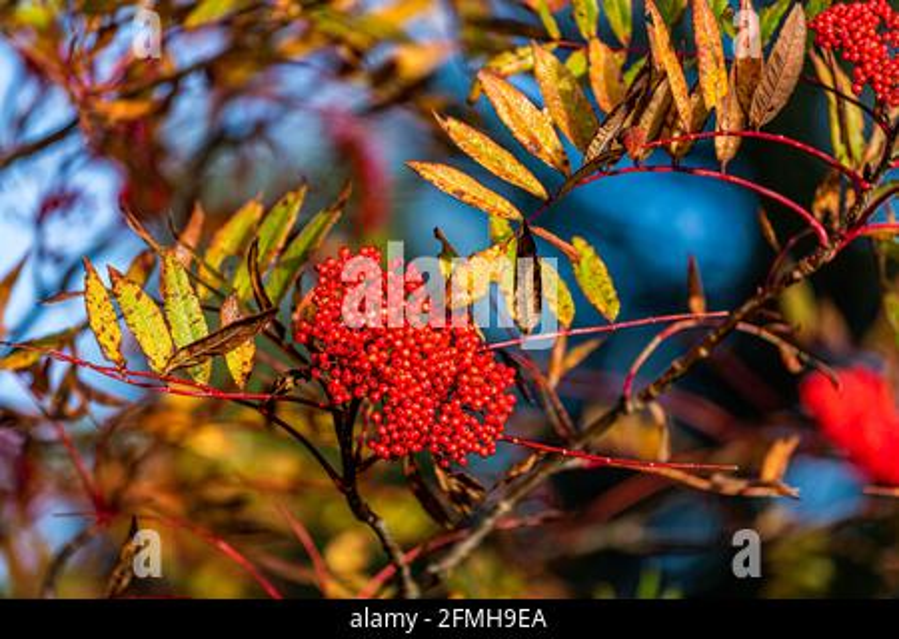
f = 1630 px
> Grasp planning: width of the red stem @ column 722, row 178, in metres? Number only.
0.003
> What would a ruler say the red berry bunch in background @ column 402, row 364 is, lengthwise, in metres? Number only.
0.093
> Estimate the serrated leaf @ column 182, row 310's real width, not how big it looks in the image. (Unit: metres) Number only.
0.014
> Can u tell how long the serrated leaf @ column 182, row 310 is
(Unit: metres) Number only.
0.053
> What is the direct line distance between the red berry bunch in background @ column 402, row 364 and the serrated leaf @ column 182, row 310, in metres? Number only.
0.093
